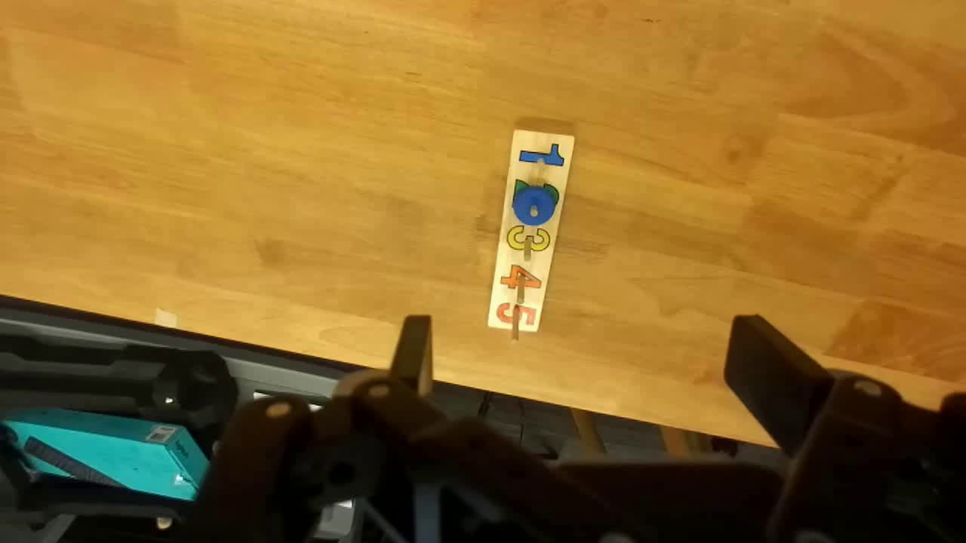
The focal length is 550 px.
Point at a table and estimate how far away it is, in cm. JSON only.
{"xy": [301, 188], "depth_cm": 53.4}
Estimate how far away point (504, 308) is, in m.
0.587
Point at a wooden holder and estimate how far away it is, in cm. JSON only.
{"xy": [539, 261], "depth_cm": 55.2}
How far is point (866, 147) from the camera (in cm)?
47.4
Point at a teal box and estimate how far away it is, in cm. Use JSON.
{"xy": [113, 449], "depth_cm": 101.0}
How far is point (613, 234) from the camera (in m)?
0.536
